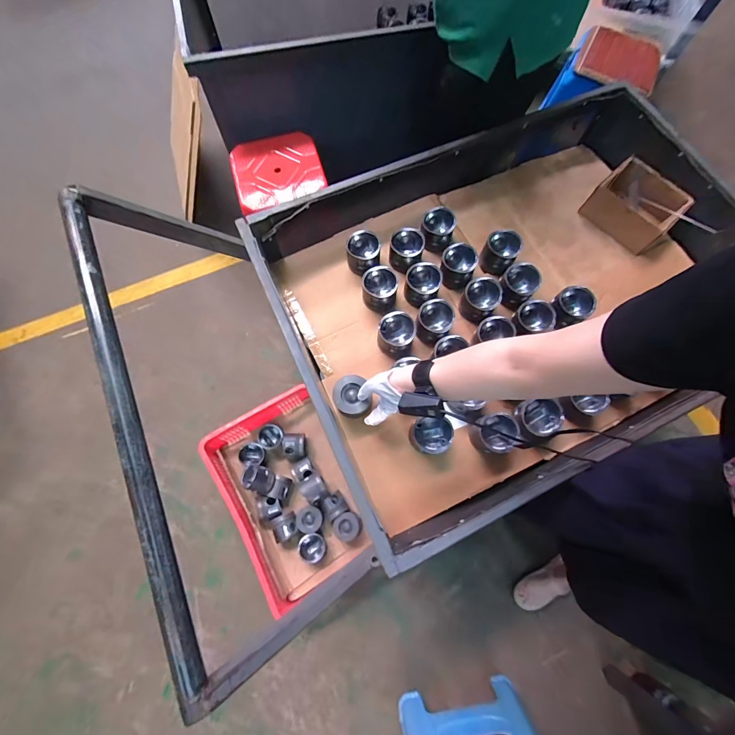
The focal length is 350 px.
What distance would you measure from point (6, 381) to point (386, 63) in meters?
1.735

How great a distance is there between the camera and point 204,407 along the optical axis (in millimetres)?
1319

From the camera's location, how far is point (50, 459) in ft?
4.151

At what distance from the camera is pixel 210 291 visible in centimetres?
145.4

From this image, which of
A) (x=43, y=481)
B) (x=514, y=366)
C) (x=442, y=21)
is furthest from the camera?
(x=43, y=481)

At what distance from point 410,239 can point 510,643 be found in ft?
4.364

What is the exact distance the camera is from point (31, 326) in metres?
1.358

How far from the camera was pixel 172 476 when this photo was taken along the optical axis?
1.234 m

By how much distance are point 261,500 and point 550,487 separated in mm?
890

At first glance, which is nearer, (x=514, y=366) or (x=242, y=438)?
(x=514, y=366)

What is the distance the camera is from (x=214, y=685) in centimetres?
40.1

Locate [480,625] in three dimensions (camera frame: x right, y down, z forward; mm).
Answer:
(384, 877, 1173)

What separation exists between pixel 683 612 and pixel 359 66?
1388 mm

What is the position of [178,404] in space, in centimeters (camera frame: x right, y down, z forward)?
(-70.2, 13.7, 128.3)

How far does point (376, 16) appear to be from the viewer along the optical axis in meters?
1.398

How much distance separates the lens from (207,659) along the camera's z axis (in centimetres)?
106.3

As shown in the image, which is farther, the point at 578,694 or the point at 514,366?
the point at 578,694

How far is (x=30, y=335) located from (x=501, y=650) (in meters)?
2.075

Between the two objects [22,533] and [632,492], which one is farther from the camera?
[22,533]

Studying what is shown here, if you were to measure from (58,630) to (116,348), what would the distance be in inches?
49.93

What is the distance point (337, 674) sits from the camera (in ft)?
3.584

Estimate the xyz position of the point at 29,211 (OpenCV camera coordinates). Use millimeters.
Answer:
(-1438, -664, 1471)

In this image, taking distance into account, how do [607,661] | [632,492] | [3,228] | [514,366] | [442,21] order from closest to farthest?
1. [514,366]
2. [632,492]
3. [442,21]
4. [607,661]
5. [3,228]
